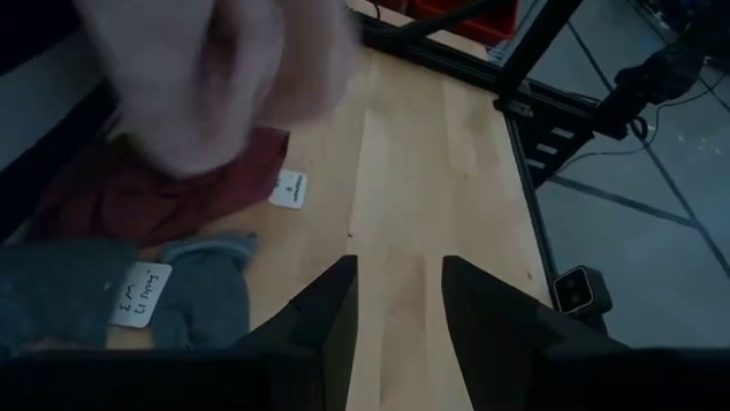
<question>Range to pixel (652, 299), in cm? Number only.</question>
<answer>166.7</answer>
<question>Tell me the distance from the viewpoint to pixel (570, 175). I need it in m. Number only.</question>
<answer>2.084</answer>
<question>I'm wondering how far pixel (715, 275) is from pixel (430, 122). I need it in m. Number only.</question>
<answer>2.290</answer>
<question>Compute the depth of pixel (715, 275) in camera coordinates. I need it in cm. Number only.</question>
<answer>194.1</answer>
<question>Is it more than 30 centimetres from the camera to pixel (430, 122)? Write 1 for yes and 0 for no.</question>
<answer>1</answer>
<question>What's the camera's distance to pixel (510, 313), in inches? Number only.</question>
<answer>2.8</answer>
